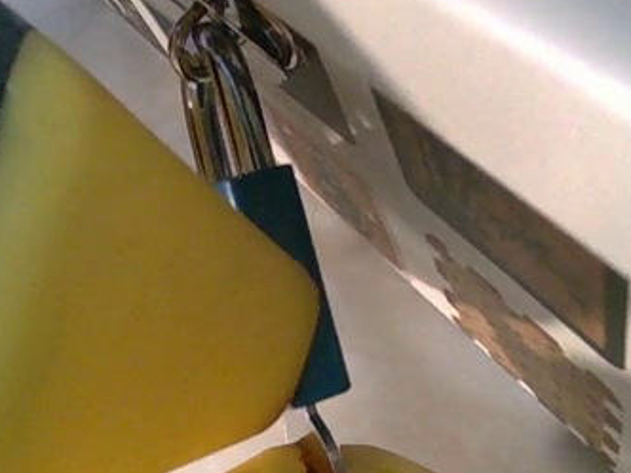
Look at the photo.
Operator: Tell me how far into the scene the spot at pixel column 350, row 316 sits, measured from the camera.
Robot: 12.1 centimeters
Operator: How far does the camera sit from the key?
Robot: 8.9 centimeters
